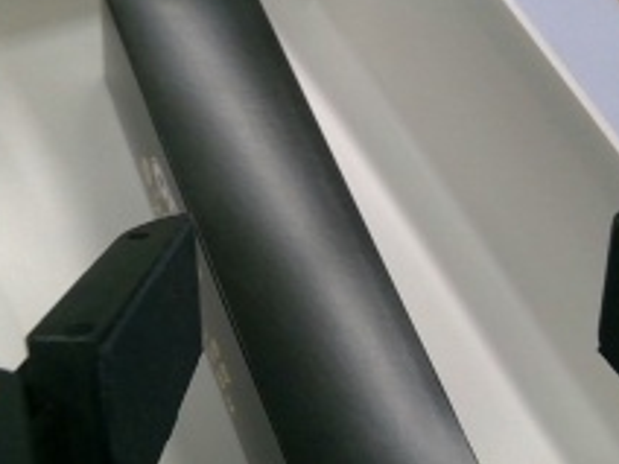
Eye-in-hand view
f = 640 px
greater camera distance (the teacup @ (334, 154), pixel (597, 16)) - Not found.
depth of pixel (430, 144) - 26.7 cm.
distance between pixel (129, 86) and pixel (471, 71) - 12.3 cm.
